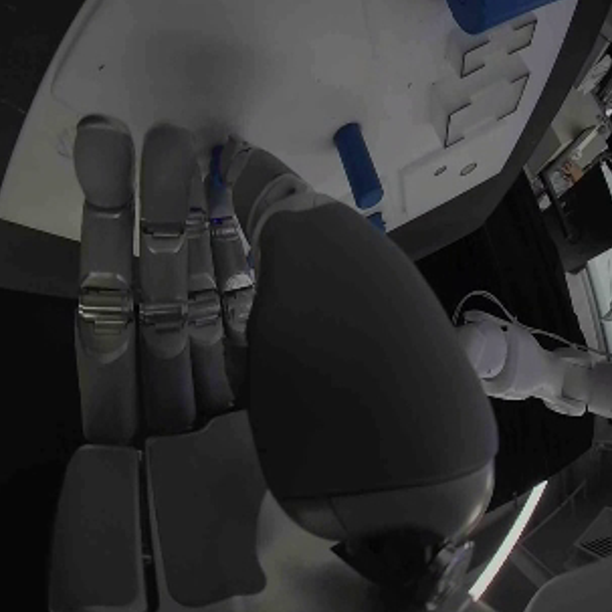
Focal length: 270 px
sensor-to-spot at pixel (346, 33) distance: 0.083 m
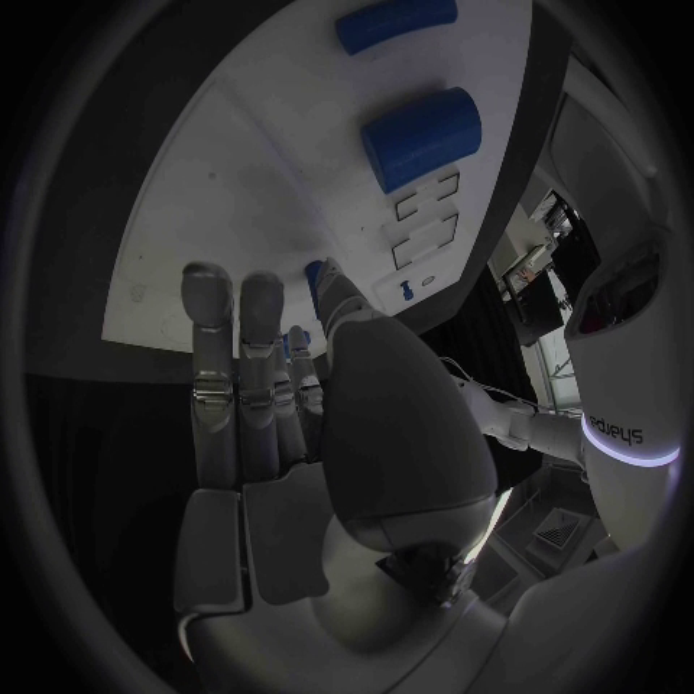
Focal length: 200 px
sensor-to-spot at pixel (415, 247) distance: 0.168 m
